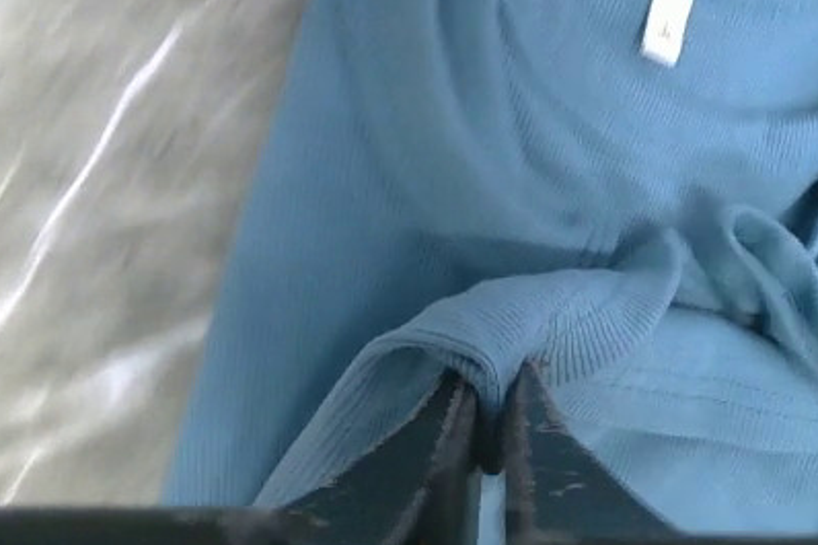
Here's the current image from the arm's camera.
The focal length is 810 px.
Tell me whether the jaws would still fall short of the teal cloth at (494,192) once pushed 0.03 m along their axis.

Yep

